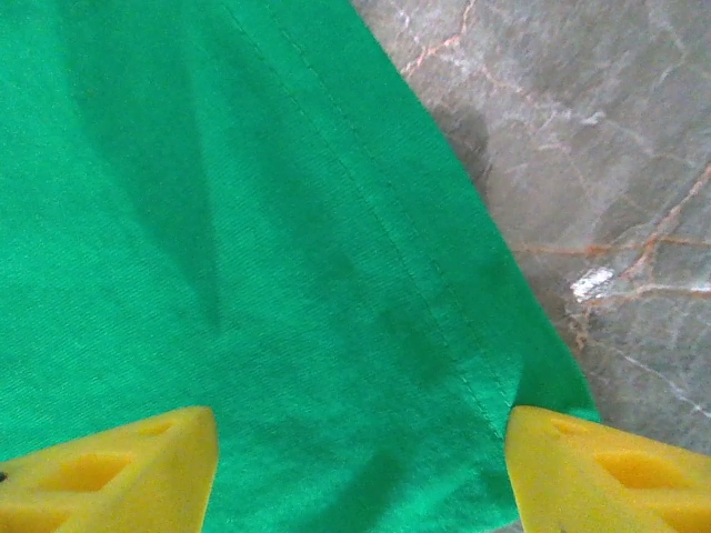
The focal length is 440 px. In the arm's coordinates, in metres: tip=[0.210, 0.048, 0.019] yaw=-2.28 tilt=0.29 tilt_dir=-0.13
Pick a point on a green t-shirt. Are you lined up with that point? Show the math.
Green t-shirt: at (222, 222)
Going straight down, the gripper lands at: (365, 411)
Error right in the picture: about -0.031 m
Error up in the picture: about 0.043 m
Picture right, in the arm's axes = (cos(yaw), sin(yaw)) = (cos(-2.28), sin(-2.28)) = (-0.651, -0.759)
Picture up, in the arm's axes = (-sin(yaw), cos(yaw)) = (0.759, -0.651)
Move = error right * picture right + error up * picture up = -0.031 * (-0.651, -0.759) + 0.043 * (0.759, -0.651) = (0.053, -0.004) m
Target = tip + move = (0.210, 0.048) + (0.053, -0.004) = (0.263, 0.044) m
Distance to move = sqrt(0.053^2 + (-0.004)^2) = 0.053 m
Lined up (within 0.02 m)? 0.053 >= 0.02, so no
